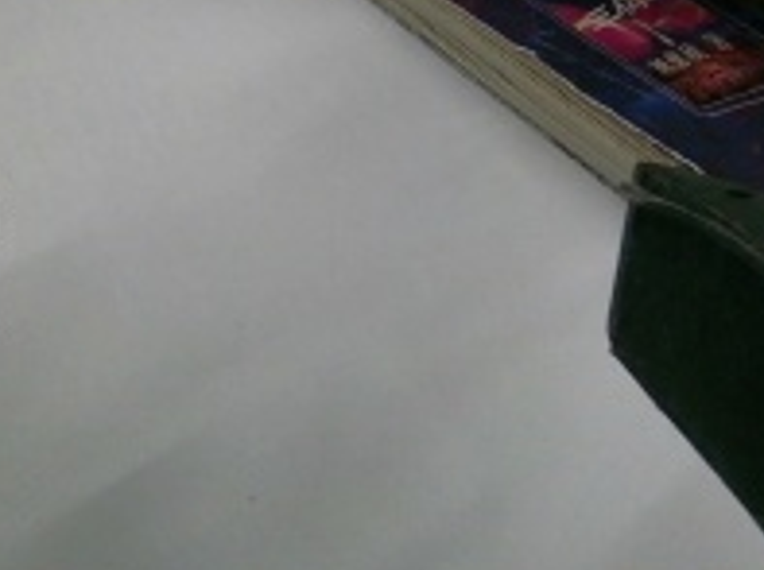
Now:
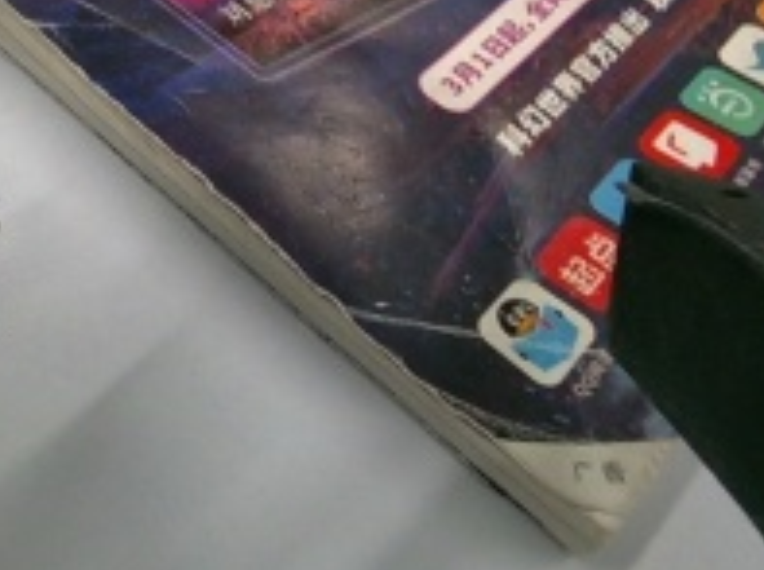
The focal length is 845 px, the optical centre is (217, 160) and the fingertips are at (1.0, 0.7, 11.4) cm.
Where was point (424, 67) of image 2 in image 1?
out of view
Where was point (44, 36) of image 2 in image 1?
[530, 58]
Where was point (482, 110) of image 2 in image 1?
out of view
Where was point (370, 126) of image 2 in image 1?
out of view
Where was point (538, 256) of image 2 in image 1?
out of view
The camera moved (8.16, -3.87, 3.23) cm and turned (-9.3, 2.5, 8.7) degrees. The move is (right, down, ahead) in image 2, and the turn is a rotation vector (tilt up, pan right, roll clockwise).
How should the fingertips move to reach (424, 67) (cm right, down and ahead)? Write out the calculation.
In image 1: out of view, so can't triangulate
Depth: about 14.6 cm
Right of the camera = (x - centre x) * depth / focal length = (424 - 217) * 14.6 / 845 = 3.6 cm
Down from the camera = (y - centre y) * depth / focal length = (67 - 160) * 14.6 / 845 = -1.6 cm
From the fingertips = (right, down, depth) - fingertips = (3.6, -1.6, 14.6) - (1.0, 0.7, 11.4) = (2.6, -2.3, 3.2) cm
Would closing now pinch that exact spot? no
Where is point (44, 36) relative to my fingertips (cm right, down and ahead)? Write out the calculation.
In image 1: (530, 58)
Lens distortion: small
With the camera's turn undone = (530, 58) rotated by (9.3, -2.5, -8.7) degrees = (470, -127)
Disparity in x = 470 - 44 = 426 px
Pixels from centre = 470 - 217 = 253 px
Depth = (focal length * move right - pixels from centre * move ahead) / disparity = (845 * 8.16 - 253 * 3.23) / 426 = (6895.2 - 817.19) / 426 = 6078.01 / 426 = 14.3 cm
Right of the camera = (x - centre x) * depth / focal length = (44 - 217) * 14.3 / 845 = -2.9 cm
Down from the camera = (y - centre y) * depth / focal length = (36 - 160) * 14.3 / 845 = -2.1 cm
From the fingertips = (right, down, depth) - fingertips = (-2.9, -2.1, 14.3) - (1.0, 0.7, 11.4) = (-3.9, -2.8, 2.9) cm
Would closing now pinch that exact spot? no
